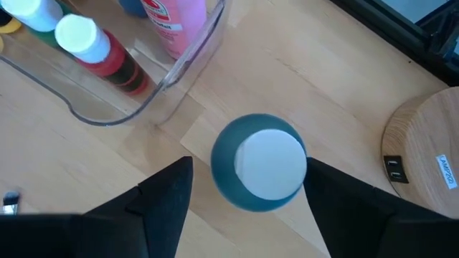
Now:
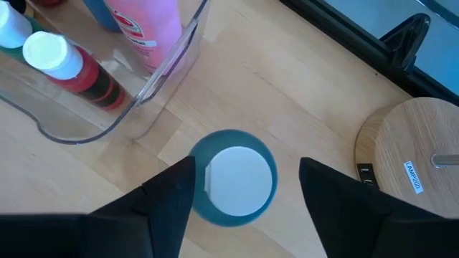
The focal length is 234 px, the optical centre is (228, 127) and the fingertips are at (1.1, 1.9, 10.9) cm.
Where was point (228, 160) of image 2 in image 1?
[261, 143]
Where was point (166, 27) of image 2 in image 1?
[192, 11]
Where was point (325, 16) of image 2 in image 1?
out of view
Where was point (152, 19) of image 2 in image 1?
[179, 2]
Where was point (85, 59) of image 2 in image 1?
[113, 42]
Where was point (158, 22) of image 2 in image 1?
[185, 5]
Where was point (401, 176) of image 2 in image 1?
[434, 170]
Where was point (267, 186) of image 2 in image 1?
[300, 171]
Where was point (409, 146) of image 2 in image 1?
[443, 139]
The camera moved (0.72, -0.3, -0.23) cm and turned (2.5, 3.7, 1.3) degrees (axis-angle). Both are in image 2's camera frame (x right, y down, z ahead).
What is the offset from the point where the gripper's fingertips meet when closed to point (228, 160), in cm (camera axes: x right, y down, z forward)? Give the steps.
In image 1: (261, 143)
Lens distortion: small
Without the rotation = (261, 143) rotated by (-2.5, -3.7, -1.3) degrees = (246, 153)
Disparity in x = 246 − 228 = 18 px
Pixels from centre = 246 − 228 = 18 px
Depth = (focal length × move right − pixels from centre × move ahead) / disparity = (234 × 0.72 − 18 × (-0.23)) / 18 = (168.48 − (-4.14)) / 18 = 172.62 / 18 = 9.6 cm
Right of the camera = (x − centre x) × depth / focal length = (228 − 228) × 9.6 / 234 = 0.0 cm
Down from the camera = (y − centre y) × depth / focal length = (160 − 127) × 9.6 / 234 = 1.4 cm
Offset = (right, down, depth) − fingertips = (0.0, 1.4, 9.6) − (1.1, 1.9, 10.9) = (-1.1, -0.5, -1.3) cm
Would the fingertips close on that exact spot? yes
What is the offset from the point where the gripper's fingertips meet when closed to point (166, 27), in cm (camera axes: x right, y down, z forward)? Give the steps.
In image 1: (192, 11)
Lens distortion: small
Without the rotation = (192, 11) rotated by (-2.5, -3.7, -1.3) degrees = (175, 23)
Disparity in x = 175 − 166 = 9 px, too small to triangulate
Depth ≈ 17.6 cm
Right of the camera = (x − centre x) × depth / focal length = (166 − 228) × 17.6 / 234 = -4.7 cm
Down from the camera = (y − centre y) × depth / focal length = (27 − 127) × 17.6 / 234 = -7.5 cm
Offset = (right, down, depth) − fingertips = (-4.7, -7.5, 17.6) − (1.1, 1.9, 10.9) = (-5.8, -9.4, 6.7) cm
Would the fingertips close on that exact spot? no
